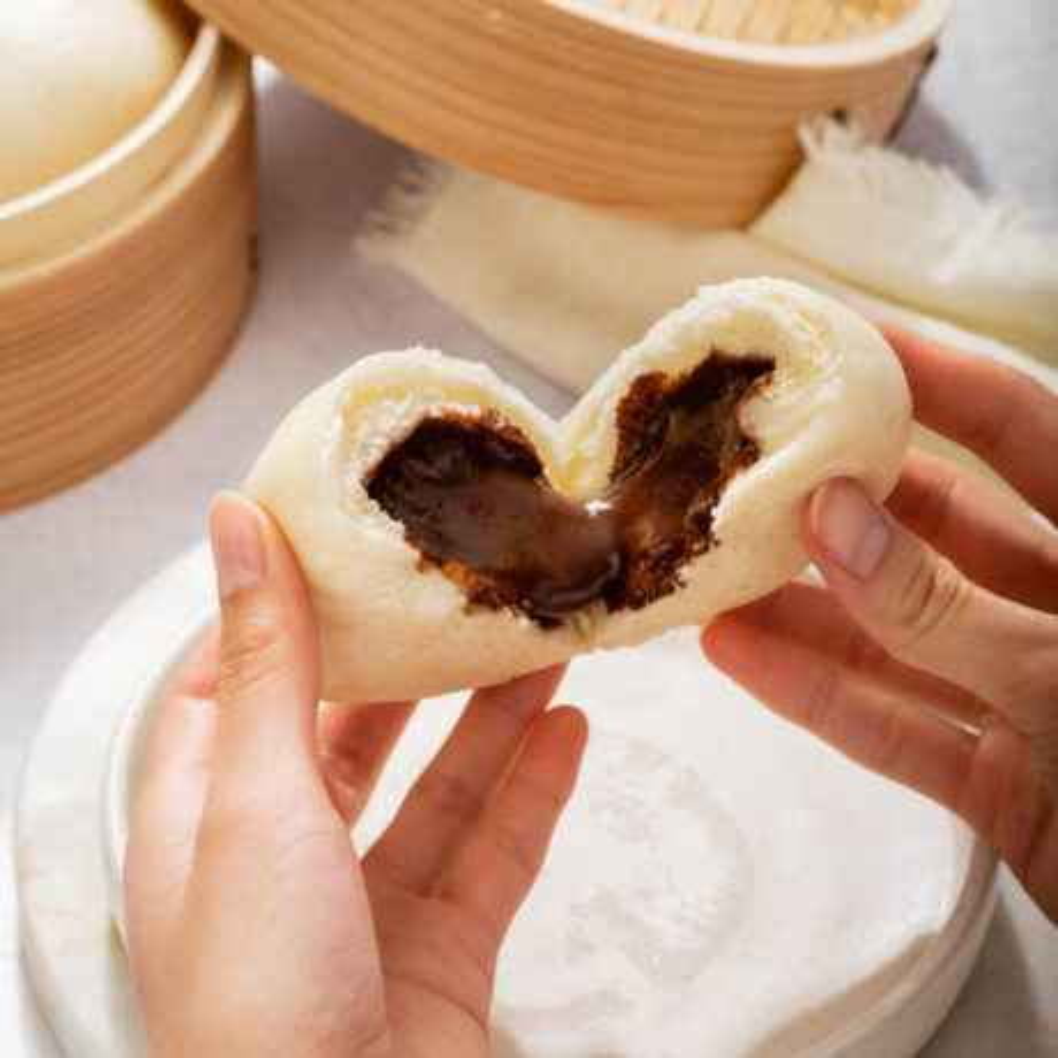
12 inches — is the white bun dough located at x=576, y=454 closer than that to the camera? Nope
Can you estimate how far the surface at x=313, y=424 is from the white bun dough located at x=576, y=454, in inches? 2.4 inches
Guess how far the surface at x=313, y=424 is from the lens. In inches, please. 15.9 inches
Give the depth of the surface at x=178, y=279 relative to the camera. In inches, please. 22.1 inches
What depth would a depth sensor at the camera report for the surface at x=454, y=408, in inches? 16.5 inches
